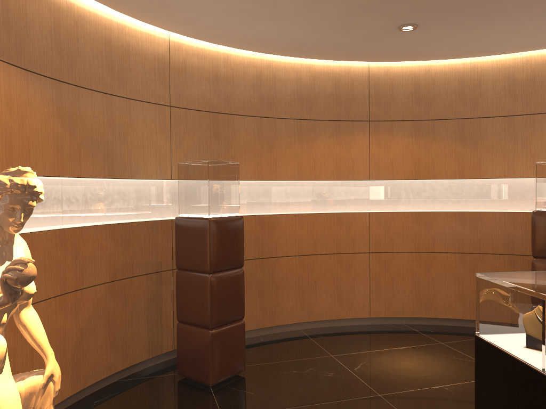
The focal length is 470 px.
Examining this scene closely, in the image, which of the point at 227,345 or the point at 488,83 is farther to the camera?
the point at 488,83

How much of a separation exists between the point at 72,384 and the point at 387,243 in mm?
3891

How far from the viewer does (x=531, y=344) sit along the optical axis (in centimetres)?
232

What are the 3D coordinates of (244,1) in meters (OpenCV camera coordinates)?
(-0.24, -1.69, 3.95)

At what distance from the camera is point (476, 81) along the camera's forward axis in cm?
577

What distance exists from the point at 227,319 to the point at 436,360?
2193mm

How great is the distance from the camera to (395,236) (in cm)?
599

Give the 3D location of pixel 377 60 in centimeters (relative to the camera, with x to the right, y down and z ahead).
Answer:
(128, -176, 577)

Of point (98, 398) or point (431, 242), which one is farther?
point (431, 242)

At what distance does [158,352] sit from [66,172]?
2033 millimetres

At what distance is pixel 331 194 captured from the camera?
5.90 m

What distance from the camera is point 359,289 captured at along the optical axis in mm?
5992

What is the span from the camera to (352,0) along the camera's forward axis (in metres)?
3.95

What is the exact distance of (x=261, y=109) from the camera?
554cm

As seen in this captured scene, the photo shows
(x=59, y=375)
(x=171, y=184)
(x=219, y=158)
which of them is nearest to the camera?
(x=59, y=375)

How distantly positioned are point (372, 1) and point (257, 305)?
346cm

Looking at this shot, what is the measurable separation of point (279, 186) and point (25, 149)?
2977 millimetres

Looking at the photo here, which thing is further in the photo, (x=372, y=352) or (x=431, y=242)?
(x=431, y=242)

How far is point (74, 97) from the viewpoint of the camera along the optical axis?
150 inches

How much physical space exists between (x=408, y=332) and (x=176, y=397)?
3003 mm

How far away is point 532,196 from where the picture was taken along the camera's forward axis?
5566 millimetres

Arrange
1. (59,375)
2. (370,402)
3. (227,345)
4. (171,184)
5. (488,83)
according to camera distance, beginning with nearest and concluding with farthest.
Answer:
(59,375) → (370,402) → (227,345) → (171,184) → (488,83)

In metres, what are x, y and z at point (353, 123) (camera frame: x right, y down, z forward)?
(1.01, -1.02, 5.92)
